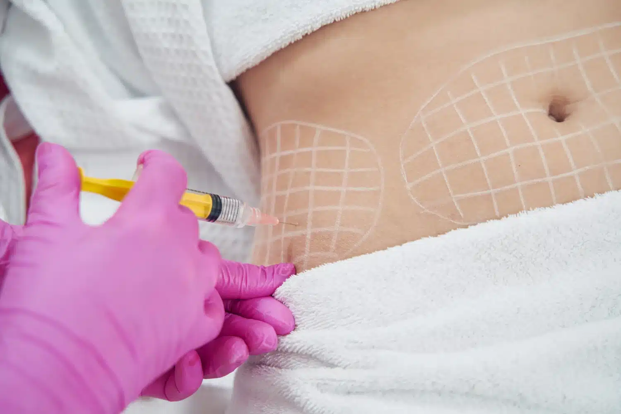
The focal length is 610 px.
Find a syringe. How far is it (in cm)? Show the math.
Pixel: (193, 202)
Edge pixels: (83, 181), (295, 224)
Size in the image = √((295 − 83)² + (224 − 181)²) = 216 px
Real size ≈ 10.0 cm
Depth = focal length × real size ÷ size in the image = 610 × 10.0 ÷ 216 = 28.2 cm
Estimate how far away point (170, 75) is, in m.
0.35
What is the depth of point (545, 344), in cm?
26.3
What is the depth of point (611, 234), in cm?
27.2
